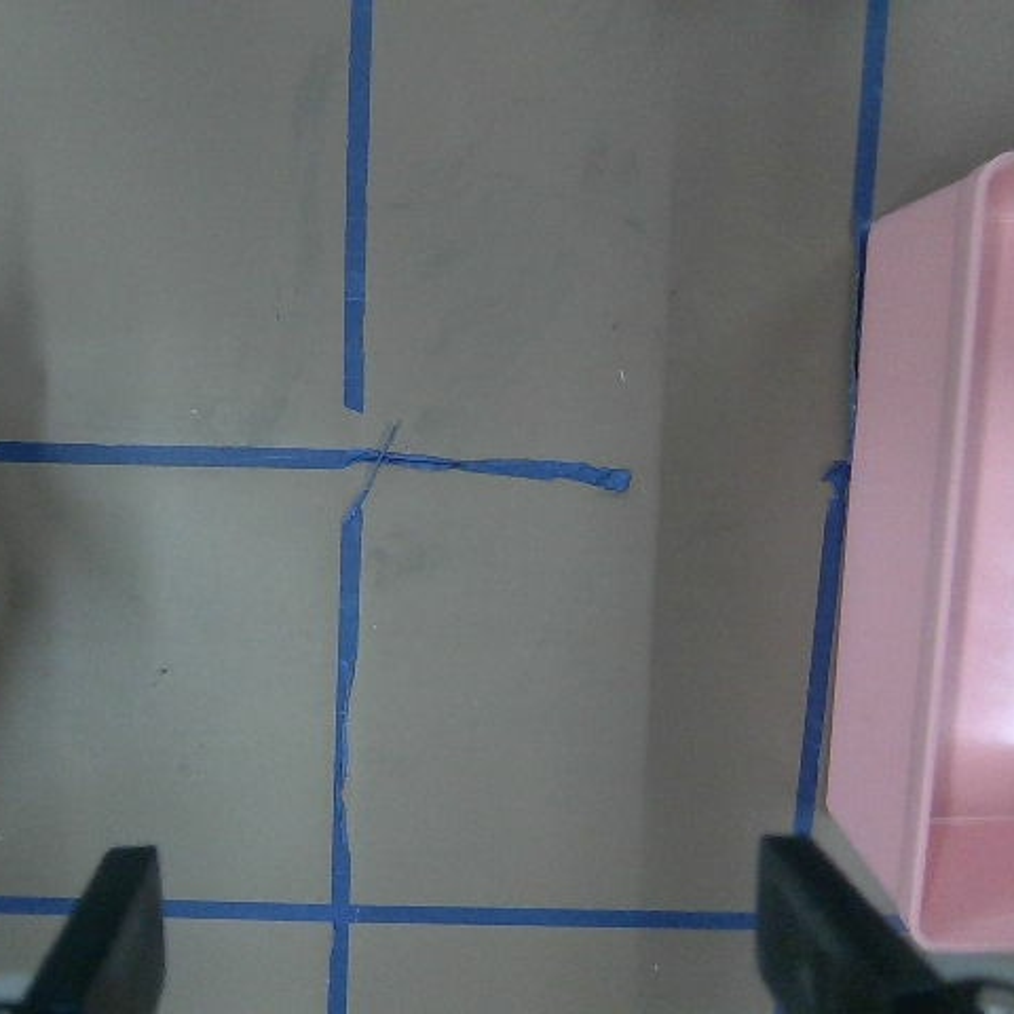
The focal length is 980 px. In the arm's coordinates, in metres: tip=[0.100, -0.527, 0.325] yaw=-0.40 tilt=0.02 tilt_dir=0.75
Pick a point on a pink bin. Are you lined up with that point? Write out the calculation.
Pink bin: pixel (947, 322)
Going straight down, the gripper lands at: (405, 572)
Gap right in the picture ≈ 0.211 m
Gap up in the picture ≈ 0.107 m
Picture right, in the arm's axes = (cos(yaw), sin(yaw)) = (cos(-0.40), sin(-0.40)) = (0.921, -0.389)
Picture up, in the arm's axes = (-sin(yaw), cos(yaw)) = (0.389, 0.921)
Move = gap right · picture right + gap up · picture up = 0.211 · (0.921, -0.389) + 0.107 · (0.389, 0.921) = (0.236, 0.016) m
New position = tip + move = (0.100, -0.527) + (0.236, 0.016) = (0.336, -0.511) m
Length of the move = √(0.236² + 0.016²) = 0.237 m
Lined up (within 0.02 m)? 0.237 ≥ 0.02, so no
